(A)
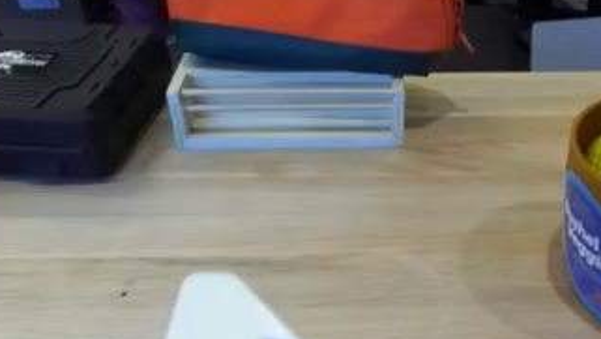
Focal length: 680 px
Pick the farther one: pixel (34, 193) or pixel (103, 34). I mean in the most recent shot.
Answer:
pixel (103, 34)
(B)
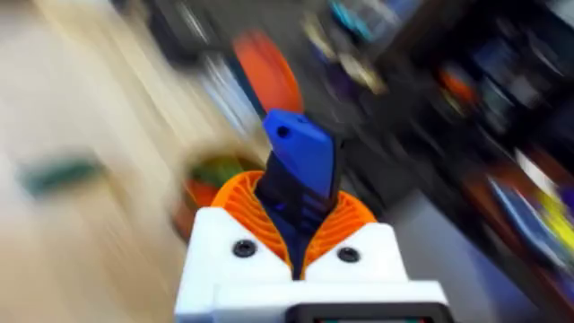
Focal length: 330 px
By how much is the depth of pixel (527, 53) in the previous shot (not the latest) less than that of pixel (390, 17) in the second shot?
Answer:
143.6cm
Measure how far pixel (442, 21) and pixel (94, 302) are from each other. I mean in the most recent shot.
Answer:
336.7cm
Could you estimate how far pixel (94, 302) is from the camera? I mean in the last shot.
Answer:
35.5cm
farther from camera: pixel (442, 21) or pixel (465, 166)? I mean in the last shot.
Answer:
pixel (442, 21)
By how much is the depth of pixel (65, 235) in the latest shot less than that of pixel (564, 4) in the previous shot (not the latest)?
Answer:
227.3cm
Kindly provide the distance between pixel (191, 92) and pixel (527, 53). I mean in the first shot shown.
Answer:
124.5cm
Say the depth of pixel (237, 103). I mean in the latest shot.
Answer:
68.1cm
